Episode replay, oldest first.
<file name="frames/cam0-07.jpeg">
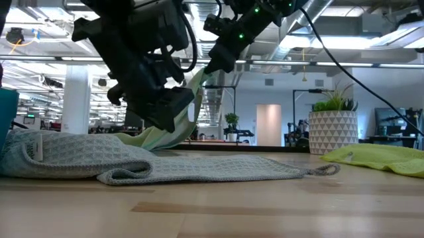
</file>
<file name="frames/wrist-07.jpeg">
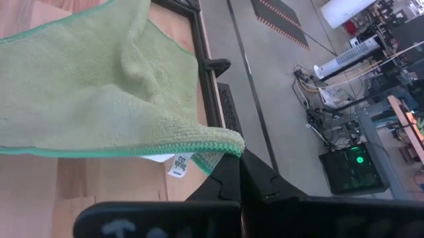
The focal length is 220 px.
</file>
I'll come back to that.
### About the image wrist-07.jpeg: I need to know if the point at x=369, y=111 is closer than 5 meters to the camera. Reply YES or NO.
YES

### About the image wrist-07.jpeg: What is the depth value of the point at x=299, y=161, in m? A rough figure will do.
approximately 2.2 meters

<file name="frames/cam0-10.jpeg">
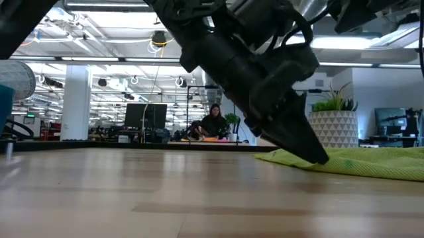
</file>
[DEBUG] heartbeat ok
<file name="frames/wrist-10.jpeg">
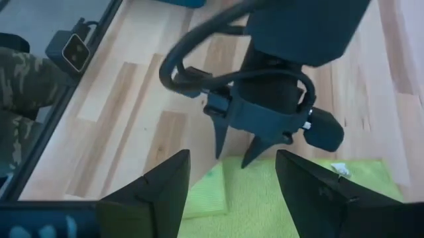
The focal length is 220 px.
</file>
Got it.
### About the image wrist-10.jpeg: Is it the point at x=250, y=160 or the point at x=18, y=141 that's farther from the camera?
the point at x=18, y=141

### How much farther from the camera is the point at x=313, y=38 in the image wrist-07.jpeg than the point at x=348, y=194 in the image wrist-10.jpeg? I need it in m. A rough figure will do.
4.0 meters

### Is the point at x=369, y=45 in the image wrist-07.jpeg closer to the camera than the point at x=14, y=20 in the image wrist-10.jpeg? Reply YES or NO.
NO

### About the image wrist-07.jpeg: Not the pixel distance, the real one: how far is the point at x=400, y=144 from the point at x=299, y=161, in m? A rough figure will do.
approximately 1.2 meters

